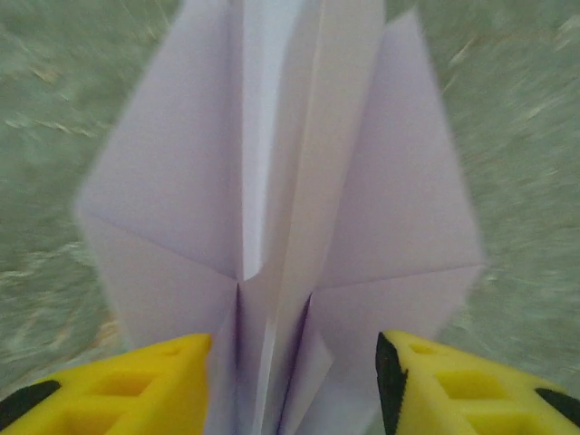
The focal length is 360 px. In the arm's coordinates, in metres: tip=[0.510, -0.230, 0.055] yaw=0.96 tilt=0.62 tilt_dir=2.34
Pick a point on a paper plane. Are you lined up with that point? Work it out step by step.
Paper plane: at (299, 181)
Spot straight below the gripper: (281, 334)
Gap right in the image ≈ 0.007 m
Gap up in the image ≈ 0.051 m
Image right, in the arm's axes = (cos(yaw), sin(yaw)) = (cos(0.96), sin(0.96)) = (0.574, 0.819)
Image up, in the arm's axes = (-sin(yaw), cos(yaw)) = (-0.819, 0.574)
Move = gap right * image right + gap up * image up = 0.007 * (0.574, 0.819) + 0.051 * (-0.819, 0.574) = (-0.038, 0.035) m
Target = tip + move = (0.510, -0.230) + (-0.038, 0.035) = (0.472, -0.195) m
Length of the move = sqrt((-0.038)^2 + 0.035^2) = 0.052 m
Lined up (within 0.02 m)? 0.052 >= 0.02, so no
